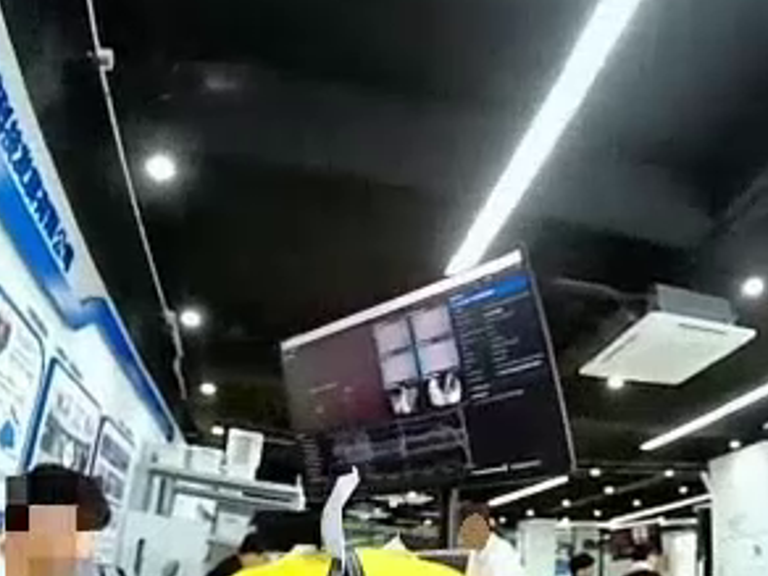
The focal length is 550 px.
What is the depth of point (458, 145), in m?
2.526
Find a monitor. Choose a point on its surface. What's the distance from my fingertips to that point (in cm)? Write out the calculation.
Where the fingertips would meet: pixel (388, 531), depth ≈ 12.8 cm
Monitor: pixel (427, 387), depth ≈ 94.8 cm
Ahead = object depth - fingertip depth = 94.8 - 12.8 = 82.0 cm
Right of the fingertips ≈ 13.5 cm
Down from the fingertips ≈ 8.7 cm
Total distance = sqrt(ahead^2 + right^2 + down^2) = sqrt(82.0^2 + 13.5^2 + 8.7^2) = 83.6 cm
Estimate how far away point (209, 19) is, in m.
2.058
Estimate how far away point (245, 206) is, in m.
3.089
